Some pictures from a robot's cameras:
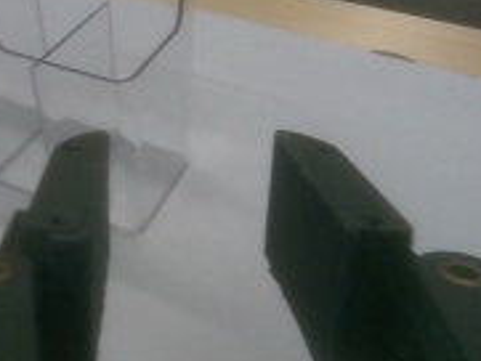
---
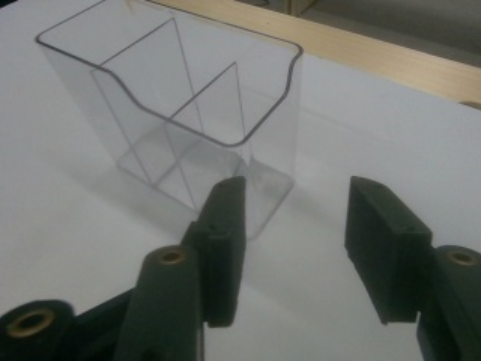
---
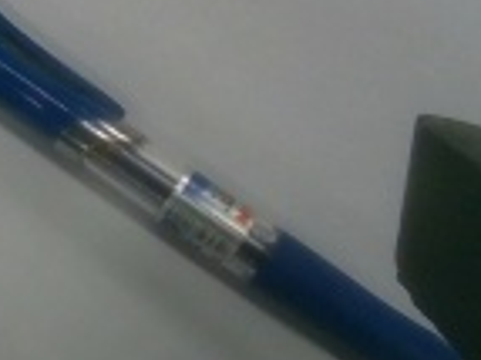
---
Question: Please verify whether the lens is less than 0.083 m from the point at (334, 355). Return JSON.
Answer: {"estimate": false}

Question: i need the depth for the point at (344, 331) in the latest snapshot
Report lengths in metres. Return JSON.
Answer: {"estimate_m": 0.135}

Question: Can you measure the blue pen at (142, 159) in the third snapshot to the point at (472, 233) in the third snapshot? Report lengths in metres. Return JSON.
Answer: {"estimate_m": 0.062}

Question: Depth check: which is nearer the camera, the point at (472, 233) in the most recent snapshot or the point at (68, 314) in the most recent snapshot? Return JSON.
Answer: {"estimate": "point at (472, 233) in the most recent snapshot"}

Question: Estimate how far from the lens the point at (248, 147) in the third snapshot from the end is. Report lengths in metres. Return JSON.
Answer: {"estimate_m": 0.308}

